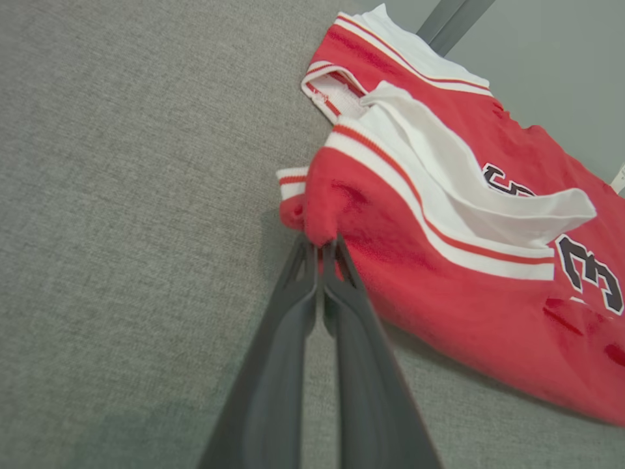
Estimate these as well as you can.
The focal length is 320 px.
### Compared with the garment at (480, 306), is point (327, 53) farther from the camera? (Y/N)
Y

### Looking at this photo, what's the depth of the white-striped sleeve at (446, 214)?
Approximately 15.3 cm

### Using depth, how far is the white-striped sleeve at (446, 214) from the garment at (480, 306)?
Approximately 4.7 cm

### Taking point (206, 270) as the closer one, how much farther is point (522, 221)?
Approximately 2.4 cm

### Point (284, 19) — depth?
Approximately 21.1 cm

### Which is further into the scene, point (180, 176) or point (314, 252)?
Point (180, 176)

